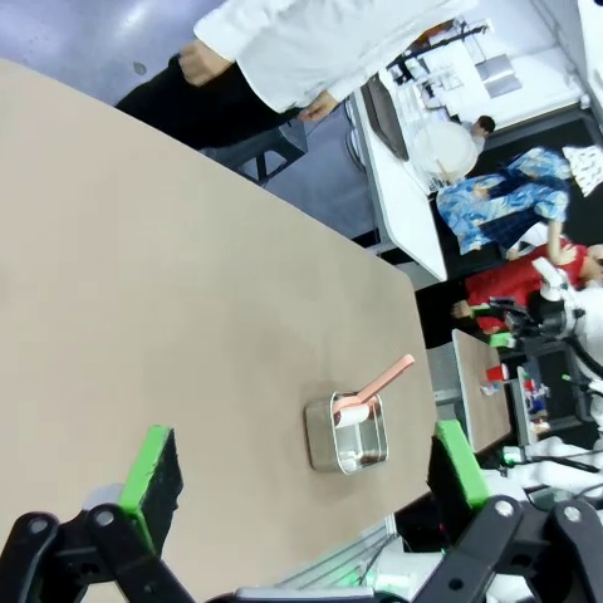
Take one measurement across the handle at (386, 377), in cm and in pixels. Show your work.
Real size ≈ 10.4 cm
Edges: (360, 399), (411, 357)
Size in pixels = √((411 − 360)² + (399 − 357)²) = 66 px
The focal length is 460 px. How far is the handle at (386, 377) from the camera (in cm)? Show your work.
Depth = focal length × real size / size in pixels = 460 × 10.4 / 66 = 72.5 cm
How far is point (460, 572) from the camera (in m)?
0.076
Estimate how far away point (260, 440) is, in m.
0.583
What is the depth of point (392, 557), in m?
1.007
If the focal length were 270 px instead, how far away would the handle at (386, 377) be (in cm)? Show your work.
Depth = focal length × real size / size in pixels = 270 × 10.4 / 66 = 42.5 cm
